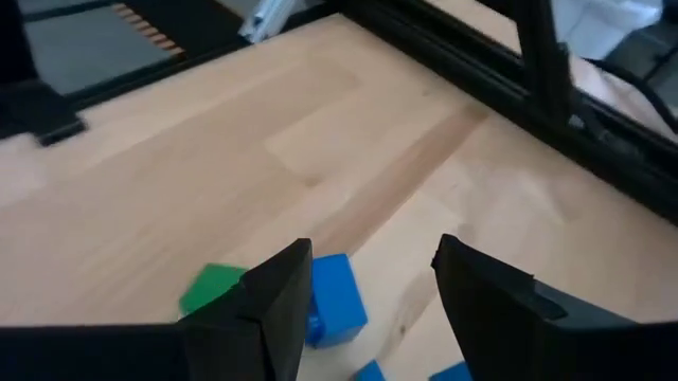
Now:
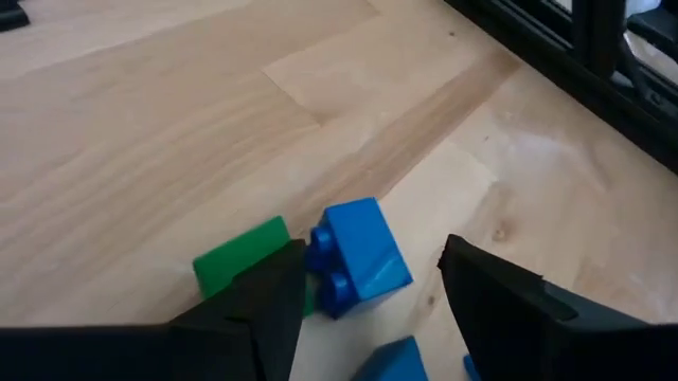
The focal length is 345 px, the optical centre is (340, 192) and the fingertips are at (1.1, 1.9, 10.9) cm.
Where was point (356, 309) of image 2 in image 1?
[330, 341]
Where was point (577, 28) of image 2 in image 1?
[531, 74]
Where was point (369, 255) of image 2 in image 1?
[337, 301]
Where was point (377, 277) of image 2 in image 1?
[343, 317]
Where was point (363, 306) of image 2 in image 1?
[337, 339]
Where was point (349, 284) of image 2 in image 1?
[319, 321]
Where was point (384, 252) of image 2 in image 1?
[349, 298]
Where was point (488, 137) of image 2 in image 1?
[456, 185]
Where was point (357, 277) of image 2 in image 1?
[326, 317]
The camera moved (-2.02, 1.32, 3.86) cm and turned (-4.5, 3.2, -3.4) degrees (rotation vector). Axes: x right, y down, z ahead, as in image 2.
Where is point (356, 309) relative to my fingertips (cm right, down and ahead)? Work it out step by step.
Match in image 1: (330, 341)
Lens distortion: small
Without the rotation = (330, 341) rotated by (4.5, -3.2, 3.4) degrees = (303, 309)
Parallax in x = 303 - 356 = -53 px
Pixels from centre = 303 - 340 = -37 px
Depth = (focal length * move right - pixels from centre * move ahead) / parallax = (345 * (-2.02) - (-37) * 3.86) / (-53) = (-696.9 - (-142.82)) / (-53) = -554.08 / (-53) = 10.5 cm
Right of the camera = (x - centre x) * depth / focal length = (356 - 340) * 10.5 / 345 = 0.5 cm
Down from the camera = (y - centre y) * depth / focal length = (309 - 192) * 10.5 / 345 = 3.6 cm
Offset = (right, down, depth) - fingertips = (0.5, 3.6, 10.5) - (1.1, 1.9, 10.9) = (-0.6, 1.7, -0.4) cm
Between the fingers? maybe
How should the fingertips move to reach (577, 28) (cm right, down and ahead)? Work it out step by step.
Match in image 1: (531, 74)
Lens distortion: small
Without the rotation = (531, 74) rotated by (4.5, -3.2, 3.4) degrees = (519, 58)
Parallax in x = 519 - 577 = -58 px
Pixels from centre = 519 - 340 = 179 px
Depth = (focal length * move right - pixels from centre * move ahead) / parallax = (345 * (-2.02) - 179 * 3.86) / (-58) = (-696.9 - 690.94) / (-58) = -1387.84 / (-58) = 23.9 cm
Right of the camera: about 16.7 cm
Down from the camera: about -11.6 cm
Offset = (right, down, depth) - fingertips = (16.7, -11.6, 23.9) - (1.1, 1.9, 10.9) = (15.6, -13.5, 13.0) cm
Between the fingers? no
